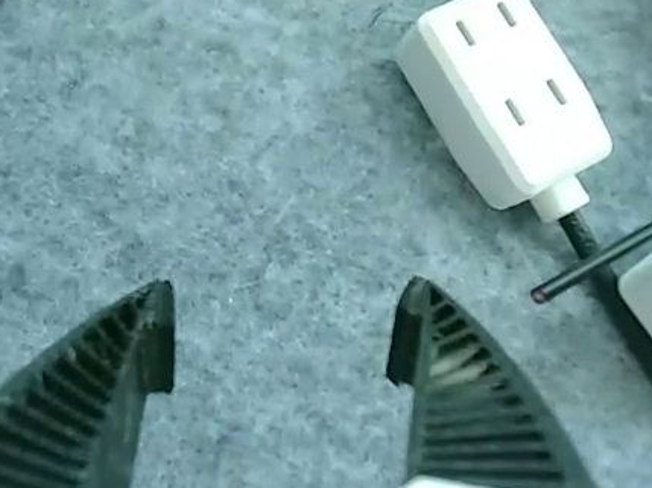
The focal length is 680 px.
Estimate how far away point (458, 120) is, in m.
0.164
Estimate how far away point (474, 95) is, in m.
0.160
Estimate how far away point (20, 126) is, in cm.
17.1
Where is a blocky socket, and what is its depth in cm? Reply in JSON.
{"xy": [505, 87], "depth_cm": 16.1}
